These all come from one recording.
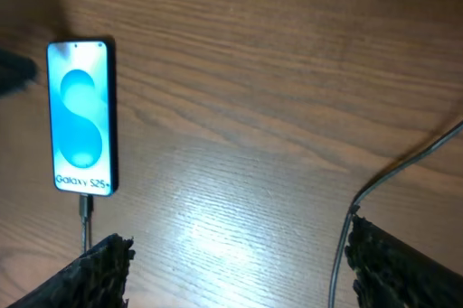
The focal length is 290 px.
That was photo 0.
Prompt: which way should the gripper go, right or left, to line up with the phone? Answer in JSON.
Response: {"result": "left"}

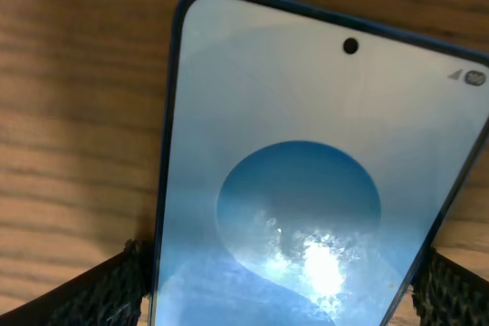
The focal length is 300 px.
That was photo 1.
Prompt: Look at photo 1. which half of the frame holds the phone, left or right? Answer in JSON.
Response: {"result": "right"}

